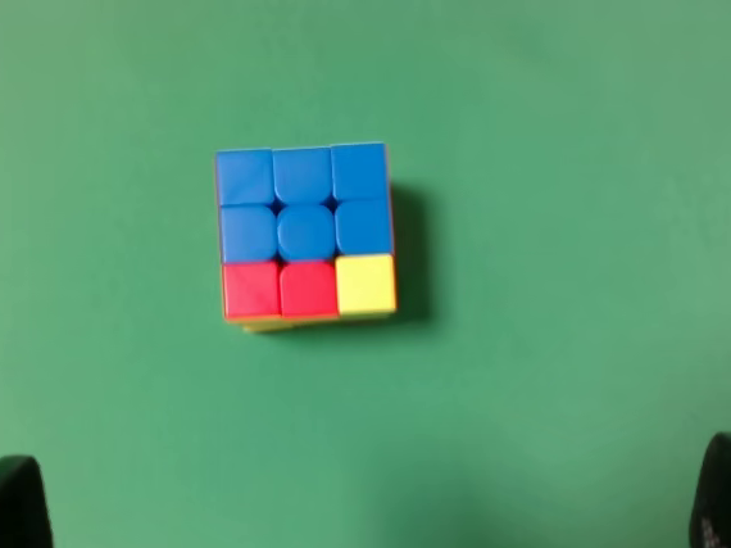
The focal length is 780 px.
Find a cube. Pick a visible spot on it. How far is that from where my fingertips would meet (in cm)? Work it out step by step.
Where the fingertips would meet: at (360, 502), depth ≈ 12.4 cm
Cube: at (304, 212), depth ≈ 25.1 cm
Forward = object depth − fingertip depth = 25.1 − 12.4 = 12.7 cm
Right of the fingertips ≈ -1.5 cm
Down from the fingertips ≈ -6.3 cm
Distance = √(forward² + right² + down²) = √(12.7² + (-1.5)² + (-6.3)²) = 14.3 cm
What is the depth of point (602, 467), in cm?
30.3
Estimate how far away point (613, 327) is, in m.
0.30
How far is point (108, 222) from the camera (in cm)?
30.1
